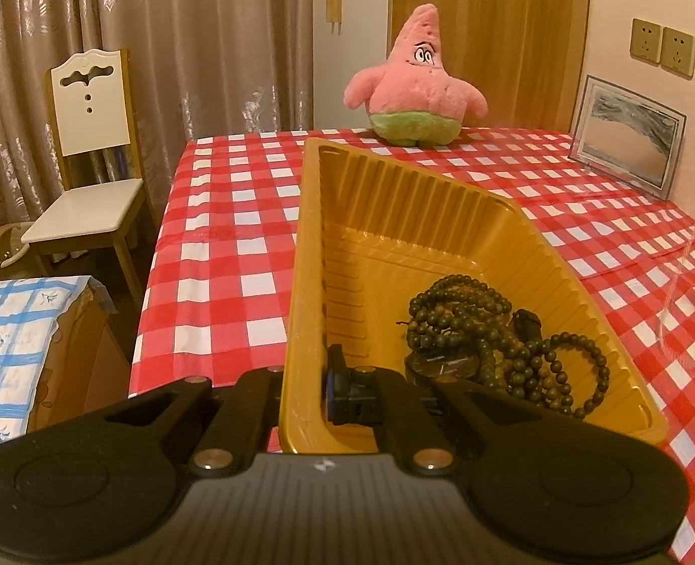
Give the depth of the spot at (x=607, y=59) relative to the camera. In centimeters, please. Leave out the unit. 58.2
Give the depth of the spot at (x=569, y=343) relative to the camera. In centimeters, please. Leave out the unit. 21.7
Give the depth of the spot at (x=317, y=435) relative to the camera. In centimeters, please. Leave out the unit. 9.8
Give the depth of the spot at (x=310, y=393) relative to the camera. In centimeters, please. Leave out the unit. 10.8
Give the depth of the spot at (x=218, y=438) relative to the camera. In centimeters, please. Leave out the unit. 6.6
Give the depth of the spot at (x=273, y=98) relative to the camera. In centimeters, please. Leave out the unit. 131.7
